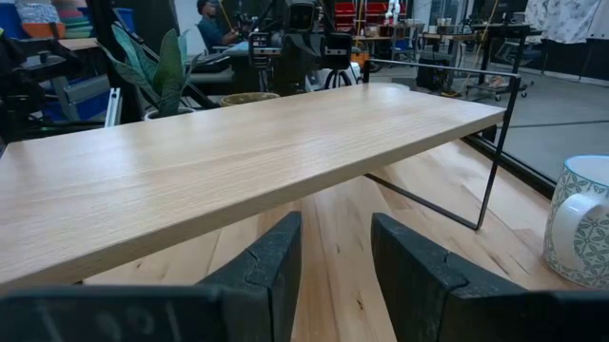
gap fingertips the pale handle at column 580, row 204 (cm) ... 29.5
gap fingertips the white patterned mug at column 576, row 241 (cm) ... 30.3
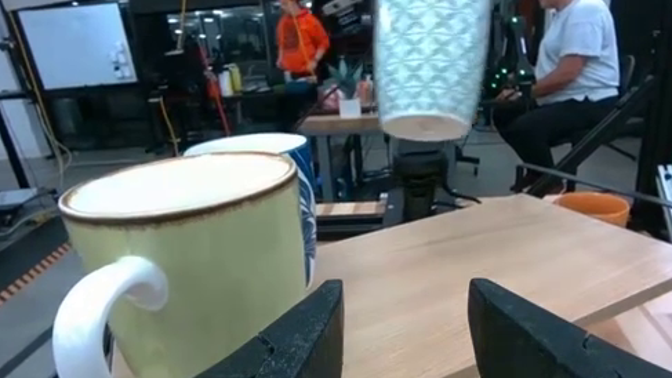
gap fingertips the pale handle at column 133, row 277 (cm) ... 9.4
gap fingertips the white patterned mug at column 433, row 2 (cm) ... 29.5
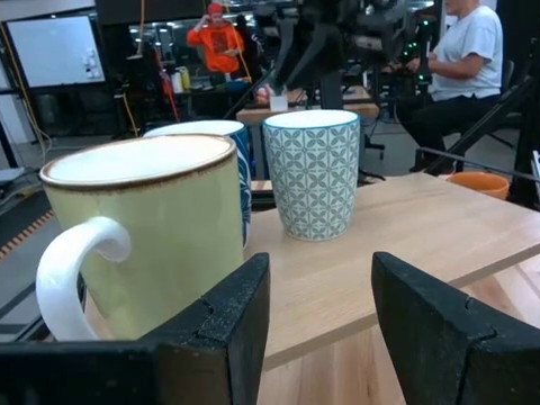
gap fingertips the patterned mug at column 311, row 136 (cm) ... 19.4
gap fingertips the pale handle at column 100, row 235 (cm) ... 9.1
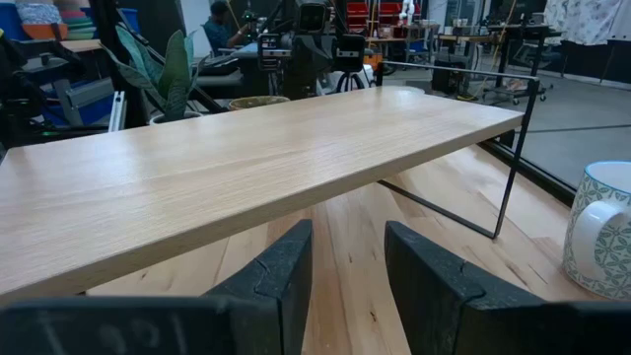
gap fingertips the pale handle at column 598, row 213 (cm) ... 29.4
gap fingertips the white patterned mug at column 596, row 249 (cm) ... 30.3
